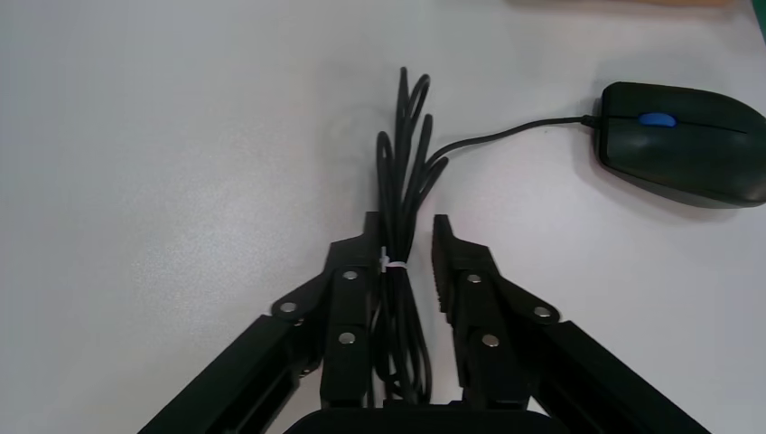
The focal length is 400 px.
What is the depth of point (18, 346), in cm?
15.3
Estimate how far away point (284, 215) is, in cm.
17.8
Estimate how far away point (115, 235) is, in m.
0.166
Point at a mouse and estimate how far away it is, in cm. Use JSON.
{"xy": [686, 146], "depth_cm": 19.8}
